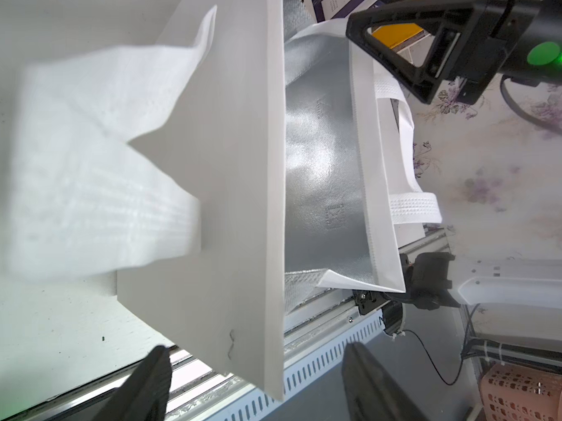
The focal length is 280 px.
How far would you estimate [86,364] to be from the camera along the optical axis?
29.8 cm

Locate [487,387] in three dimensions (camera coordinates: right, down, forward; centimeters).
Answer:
(53.2, 43.0, 79.2)

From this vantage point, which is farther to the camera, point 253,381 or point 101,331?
point 101,331

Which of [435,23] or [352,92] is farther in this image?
[352,92]

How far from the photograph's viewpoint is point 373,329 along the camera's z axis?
0.587m

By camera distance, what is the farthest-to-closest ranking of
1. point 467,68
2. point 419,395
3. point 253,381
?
point 419,395, point 467,68, point 253,381

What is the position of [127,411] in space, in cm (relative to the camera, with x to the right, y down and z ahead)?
(-3.6, 4.4, 6.5)

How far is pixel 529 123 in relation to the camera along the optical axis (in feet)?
2.242

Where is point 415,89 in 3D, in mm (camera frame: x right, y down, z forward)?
(97, -84, 210)

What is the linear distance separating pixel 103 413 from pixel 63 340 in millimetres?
307

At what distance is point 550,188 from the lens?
681 mm

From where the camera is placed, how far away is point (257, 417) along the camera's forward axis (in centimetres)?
40.8

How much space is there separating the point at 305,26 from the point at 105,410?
25.2 cm

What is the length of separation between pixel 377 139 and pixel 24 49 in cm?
40.7

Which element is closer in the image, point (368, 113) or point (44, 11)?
point (368, 113)

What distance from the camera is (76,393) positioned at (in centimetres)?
29.1

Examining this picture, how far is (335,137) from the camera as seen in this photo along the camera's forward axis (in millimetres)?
274

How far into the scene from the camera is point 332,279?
0.599 feet

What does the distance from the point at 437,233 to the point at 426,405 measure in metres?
0.395

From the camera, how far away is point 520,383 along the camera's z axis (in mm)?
749

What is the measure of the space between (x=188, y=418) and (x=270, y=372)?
34.0 centimetres

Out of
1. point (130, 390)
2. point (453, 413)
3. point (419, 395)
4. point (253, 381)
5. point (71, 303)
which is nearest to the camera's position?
point (130, 390)
